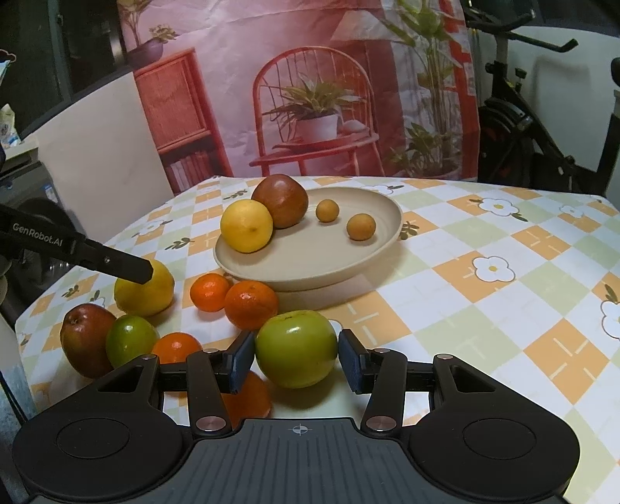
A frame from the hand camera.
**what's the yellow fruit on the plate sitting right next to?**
a reddish-brown round fruit

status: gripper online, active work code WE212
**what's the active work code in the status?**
the active work code is WE212.

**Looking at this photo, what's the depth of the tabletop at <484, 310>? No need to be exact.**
18 cm.

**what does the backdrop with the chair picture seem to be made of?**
printed fabric

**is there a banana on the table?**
no, no banana

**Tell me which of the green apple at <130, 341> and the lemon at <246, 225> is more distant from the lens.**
The lemon.

